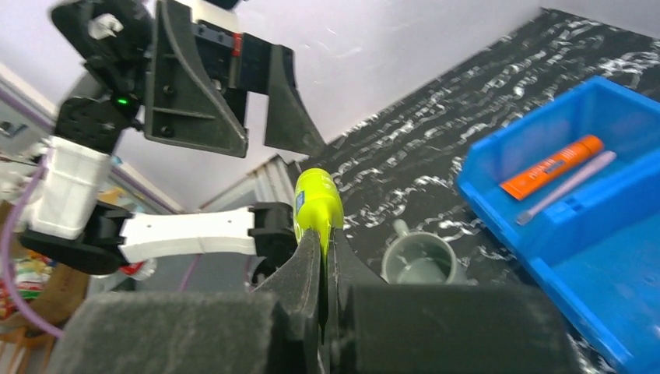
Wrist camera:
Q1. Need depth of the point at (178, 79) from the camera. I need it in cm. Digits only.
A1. 24.1

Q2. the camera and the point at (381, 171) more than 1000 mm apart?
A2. no

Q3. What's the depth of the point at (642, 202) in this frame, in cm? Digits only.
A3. 40.7

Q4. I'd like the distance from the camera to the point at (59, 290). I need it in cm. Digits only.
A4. 193.0

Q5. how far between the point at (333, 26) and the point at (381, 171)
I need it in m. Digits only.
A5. 0.317

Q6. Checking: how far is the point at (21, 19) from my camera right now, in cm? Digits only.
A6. 53.2

